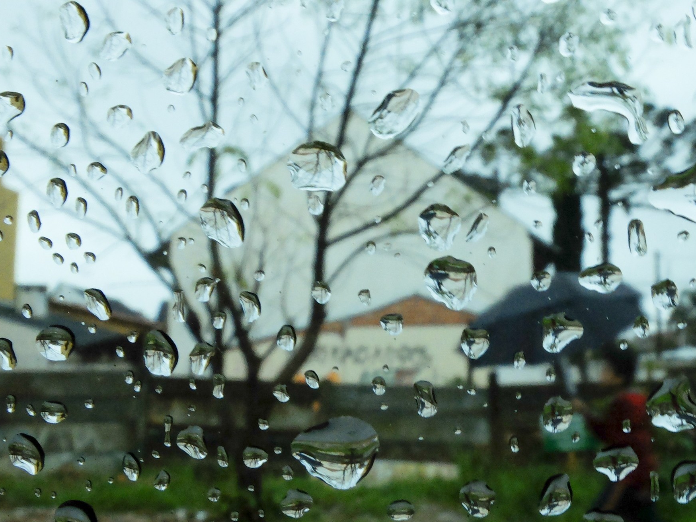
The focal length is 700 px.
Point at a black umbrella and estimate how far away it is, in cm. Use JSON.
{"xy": [555, 300], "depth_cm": 421.1}
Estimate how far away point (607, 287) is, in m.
4.191
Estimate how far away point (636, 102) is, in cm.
433.4
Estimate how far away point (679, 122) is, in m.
4.248
